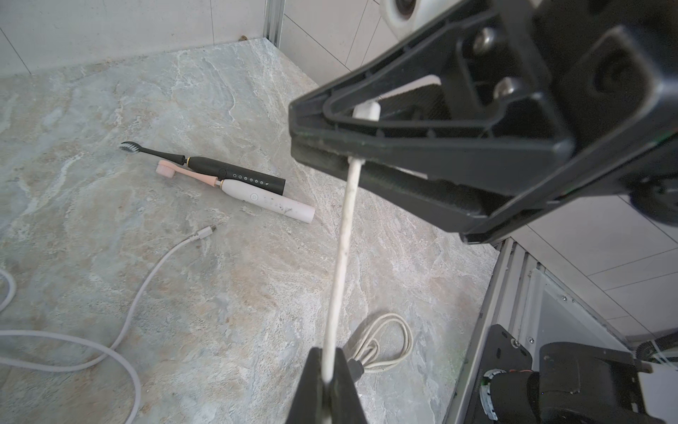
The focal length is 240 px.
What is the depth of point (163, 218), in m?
0.29
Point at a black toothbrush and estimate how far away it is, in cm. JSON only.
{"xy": [208, 166], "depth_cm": 32.3}
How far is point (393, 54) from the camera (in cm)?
9.4
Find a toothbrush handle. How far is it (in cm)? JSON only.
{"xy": [253, 195], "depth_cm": 32.4}
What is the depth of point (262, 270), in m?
0.30
